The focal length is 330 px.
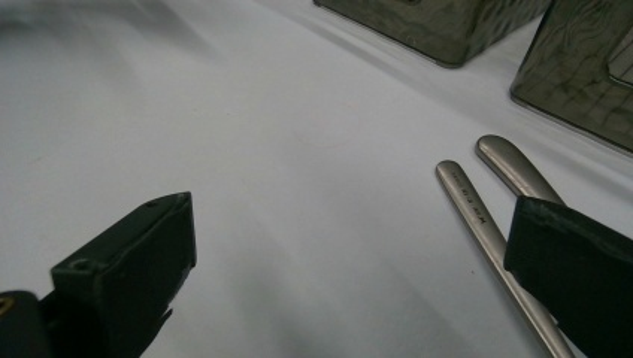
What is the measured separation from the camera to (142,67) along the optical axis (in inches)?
9.30

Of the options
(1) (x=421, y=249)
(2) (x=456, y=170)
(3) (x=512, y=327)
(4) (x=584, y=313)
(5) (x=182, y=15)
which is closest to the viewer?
(4) (x=584, y=313)

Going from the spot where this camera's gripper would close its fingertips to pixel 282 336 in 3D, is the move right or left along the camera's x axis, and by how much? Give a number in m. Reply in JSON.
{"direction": "left", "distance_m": 0.021}

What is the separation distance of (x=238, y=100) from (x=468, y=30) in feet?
0.48

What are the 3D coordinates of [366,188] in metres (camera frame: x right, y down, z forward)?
(0.024, 0.005, 0.156)

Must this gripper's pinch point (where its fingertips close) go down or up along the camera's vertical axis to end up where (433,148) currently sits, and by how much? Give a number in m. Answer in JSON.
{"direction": "up", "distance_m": 0.022}

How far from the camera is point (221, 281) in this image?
0.13 m

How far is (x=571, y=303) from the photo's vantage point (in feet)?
0.23

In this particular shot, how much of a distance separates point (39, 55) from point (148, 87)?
4.60 inches

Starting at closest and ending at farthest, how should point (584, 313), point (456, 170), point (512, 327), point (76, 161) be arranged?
1. point (584, 313)
2. point (512, 327)
3. point (456, 170)
4. point (76, 161)

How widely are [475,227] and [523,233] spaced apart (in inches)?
2.26

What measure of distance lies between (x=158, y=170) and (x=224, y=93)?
6.9 cm

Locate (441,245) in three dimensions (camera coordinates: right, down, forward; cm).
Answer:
(5.2, 2.8, 13.5)

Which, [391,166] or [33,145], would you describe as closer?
[391,166]

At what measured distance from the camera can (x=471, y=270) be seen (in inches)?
5.01

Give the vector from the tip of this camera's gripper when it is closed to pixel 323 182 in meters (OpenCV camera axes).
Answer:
(-0.005, -0.005, 0.047)

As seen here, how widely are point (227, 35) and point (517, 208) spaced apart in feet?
0.81

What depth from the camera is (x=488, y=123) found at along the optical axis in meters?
0.18

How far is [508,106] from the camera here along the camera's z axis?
0.19 meters

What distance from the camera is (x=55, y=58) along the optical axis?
0.825 feet

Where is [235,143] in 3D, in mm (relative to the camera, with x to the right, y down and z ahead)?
(-45, -19, 180)

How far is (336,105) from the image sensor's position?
195 mm

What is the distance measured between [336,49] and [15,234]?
21.3cm

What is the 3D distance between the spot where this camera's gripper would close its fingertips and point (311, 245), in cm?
3.6

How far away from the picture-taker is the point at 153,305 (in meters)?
0.07

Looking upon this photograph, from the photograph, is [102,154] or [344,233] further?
[102,154]
